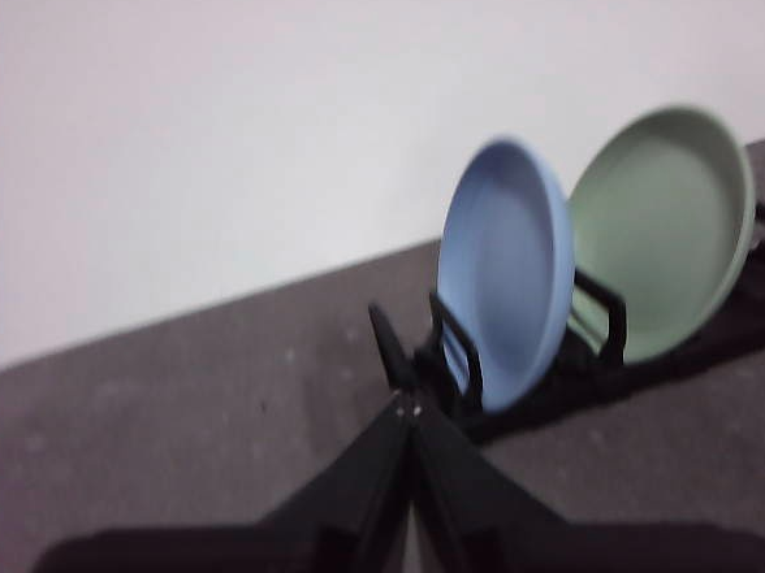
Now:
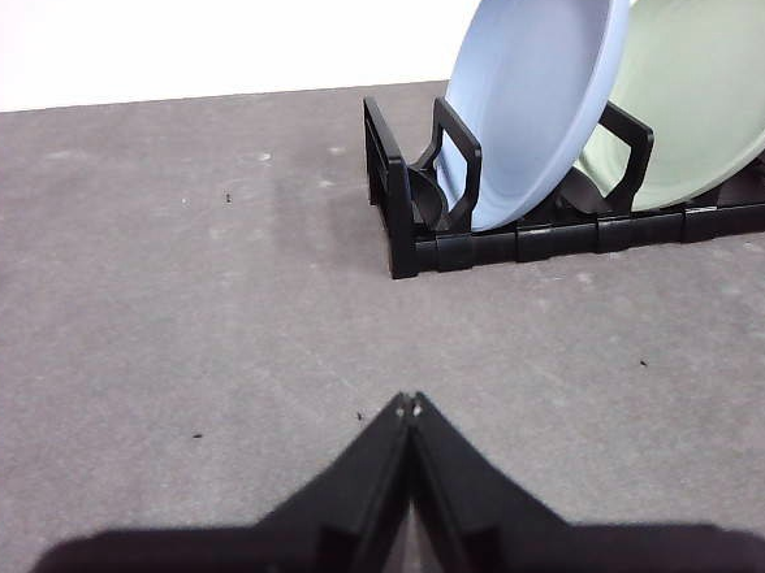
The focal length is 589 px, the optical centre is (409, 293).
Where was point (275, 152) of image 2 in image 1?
[298, 349]
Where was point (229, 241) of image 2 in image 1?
[271, 455]
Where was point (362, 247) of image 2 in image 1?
hidden
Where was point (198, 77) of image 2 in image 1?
[220, 285]
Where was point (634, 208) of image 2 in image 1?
[625, 362]
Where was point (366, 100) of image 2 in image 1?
[370, 305]
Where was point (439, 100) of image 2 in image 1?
[432, 295]
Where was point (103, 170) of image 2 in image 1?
[150, 399]
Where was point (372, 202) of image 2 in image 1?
[392, 386]
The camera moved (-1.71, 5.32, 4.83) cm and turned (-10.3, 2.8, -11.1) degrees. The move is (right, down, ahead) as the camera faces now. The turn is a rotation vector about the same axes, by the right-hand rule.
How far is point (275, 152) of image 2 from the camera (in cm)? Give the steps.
In image 1: (298, 349)
Lens distortion: small
With the camera's turn undone = (298, 349) rotated by (10.3, -2.8, 11.1) degrees = (269, 218)
Parallax in y = 218 - 152 = 66 px
Pixels from centre = 218 - 293 = -75 px
Depth = (focal length * move down - pixels from centre * move ahead) / parallax = (589 * 5.32 - (-75) * 4.83) / 66 = (3133.48 - (-362.25)) / 66 = 3495.73 / 66 = 53.0 cm
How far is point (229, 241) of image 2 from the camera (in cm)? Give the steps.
In image 1: (271, 455)
Lens distortion: small
With the camera's turn undone = (271, 455) rotated by (10.3, -2.8, 11.1) degrees = (227, 316)
Parallax in y = 316 - 241 = 75 px
Pixels from centre = 316 - 293 = 23 px
Depth = (focal length * move down - pixels from centre * move ahead) / parallax = (589 * 5.32 - 23 * 4.83) / 75 = (3133.48 - 111.09) / 75 = 3022.39 / 75 = 40.3 cm
